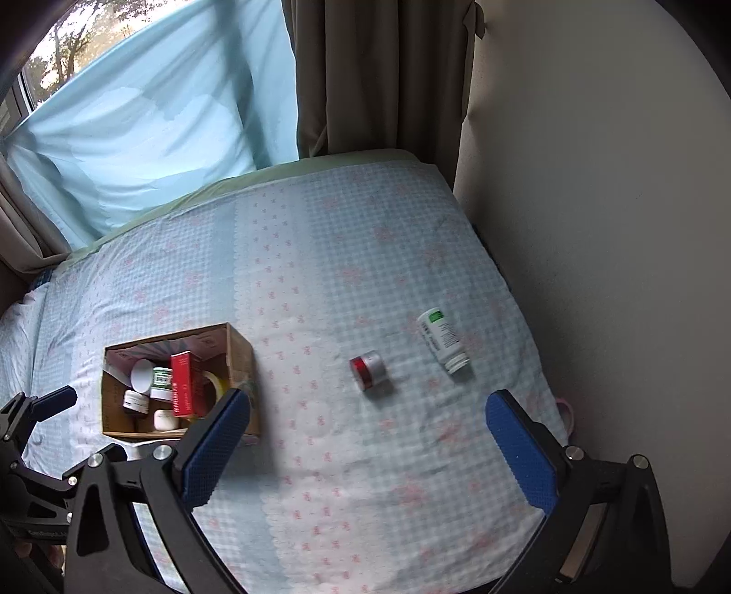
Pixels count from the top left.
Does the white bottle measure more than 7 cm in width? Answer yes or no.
no
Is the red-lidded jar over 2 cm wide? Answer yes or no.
yes
